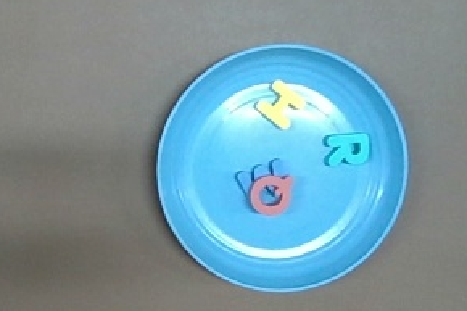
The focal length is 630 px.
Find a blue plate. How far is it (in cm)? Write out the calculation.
Position in the image: (284, 157)
Edges: (158, 168), (408, 168)
Size in the image = 408 - 158 = 250 px
Physical size ≈ 19.7 cm
Distance from the camera = focal length * physical size / size in the image = 630 * 19.7 / 250 = 49.6 cm
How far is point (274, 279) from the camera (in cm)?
50.6
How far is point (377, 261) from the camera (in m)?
0.523
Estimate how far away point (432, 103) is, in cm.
51.0
